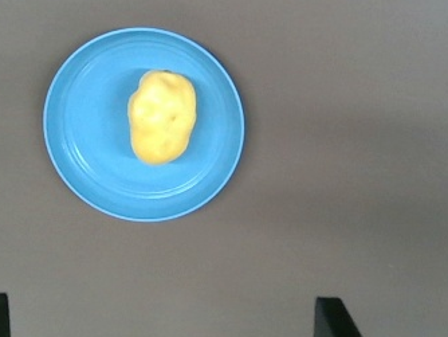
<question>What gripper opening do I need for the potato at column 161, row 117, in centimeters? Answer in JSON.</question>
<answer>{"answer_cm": 6.2}</answer>
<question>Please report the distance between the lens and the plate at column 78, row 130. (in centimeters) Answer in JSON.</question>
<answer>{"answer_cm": 53.1}</answer>
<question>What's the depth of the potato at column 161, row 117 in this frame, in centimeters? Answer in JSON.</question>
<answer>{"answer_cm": 47.5}</answer>
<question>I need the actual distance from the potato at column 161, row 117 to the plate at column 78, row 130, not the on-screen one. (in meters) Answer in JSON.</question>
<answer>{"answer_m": 0.106}</answer>
